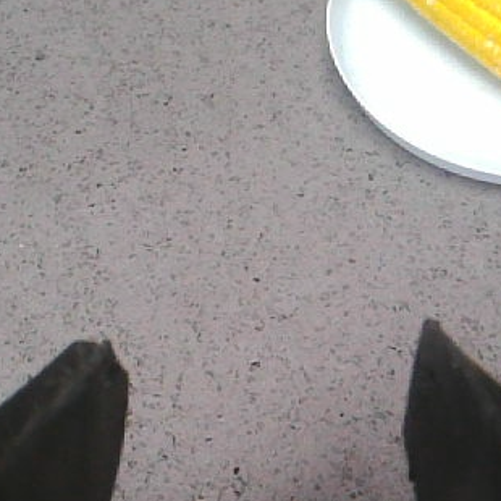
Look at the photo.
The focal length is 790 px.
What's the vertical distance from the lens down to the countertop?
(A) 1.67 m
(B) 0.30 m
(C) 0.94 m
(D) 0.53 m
B

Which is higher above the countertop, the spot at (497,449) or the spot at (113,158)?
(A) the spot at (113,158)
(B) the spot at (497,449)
B

